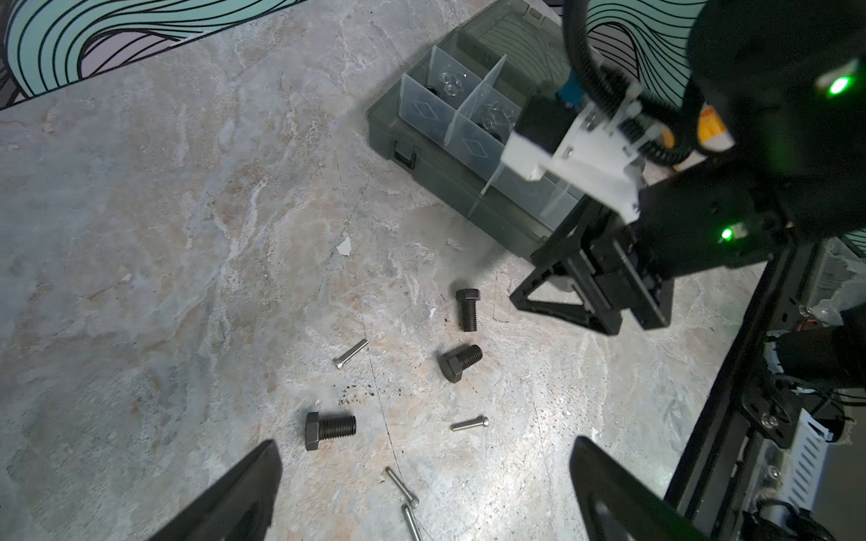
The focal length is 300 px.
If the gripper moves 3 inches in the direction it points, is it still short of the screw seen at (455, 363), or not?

yes

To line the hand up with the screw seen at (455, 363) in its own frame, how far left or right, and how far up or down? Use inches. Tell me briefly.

It's 1.0 inches right and 4.2 inches down.

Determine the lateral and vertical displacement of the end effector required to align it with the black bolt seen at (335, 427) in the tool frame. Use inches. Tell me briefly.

The gripper should go 3.0 inches left and 5.2 inches down.

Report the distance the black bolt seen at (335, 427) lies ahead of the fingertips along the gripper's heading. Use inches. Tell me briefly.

4.4 inches more.

